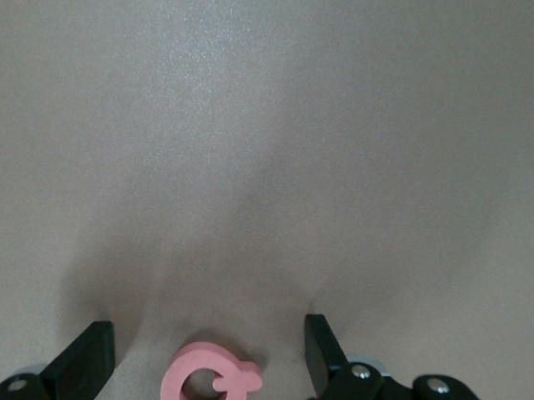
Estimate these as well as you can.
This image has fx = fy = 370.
fingertip distance (the pink rounded capital letter seen at (237,379)): 0.03 m.
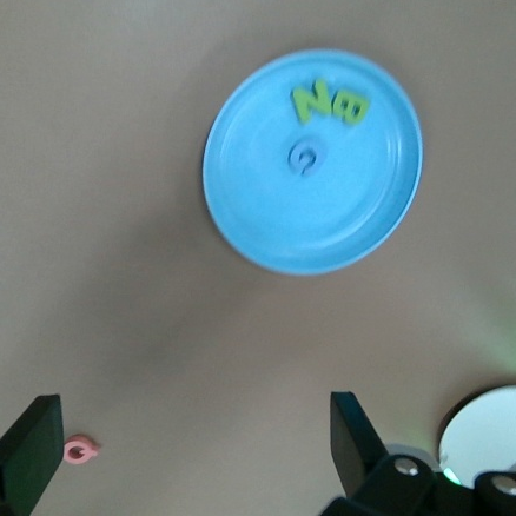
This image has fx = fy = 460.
fingertip distance (the green letter seen at (306,100)): 0.30 m.
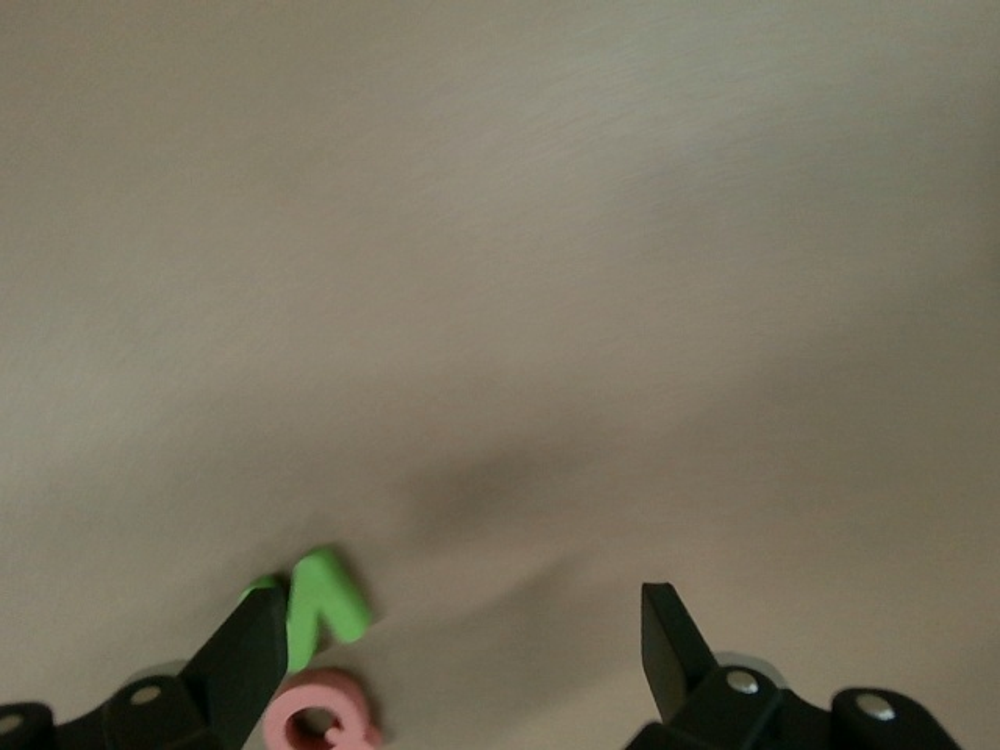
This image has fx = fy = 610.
fingertip distance (the pink rounded capital letter seen at (328,691)): 0.07 m.
